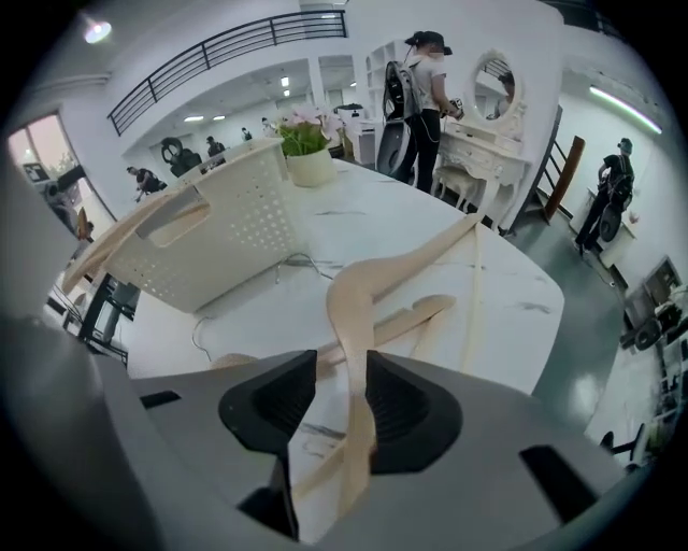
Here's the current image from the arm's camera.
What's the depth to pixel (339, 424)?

107 millimeters.

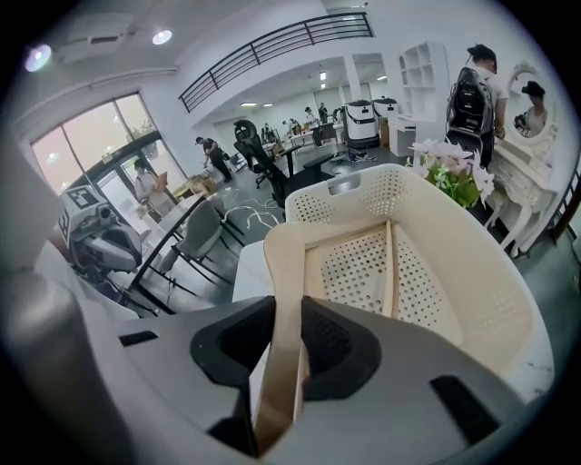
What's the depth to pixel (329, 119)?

3649 millimeters.

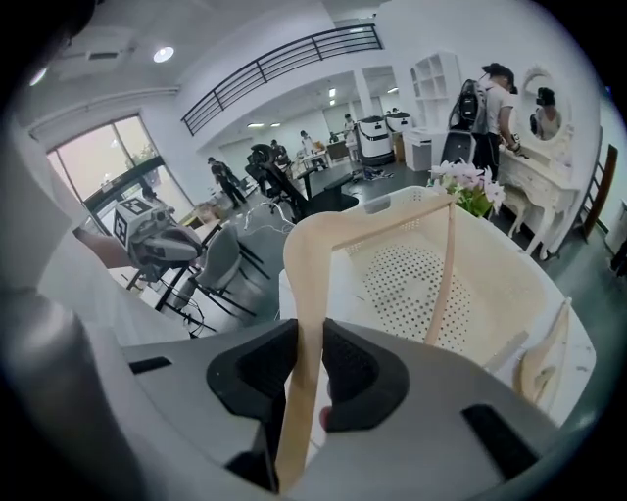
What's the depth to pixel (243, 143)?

4273 millimeters.

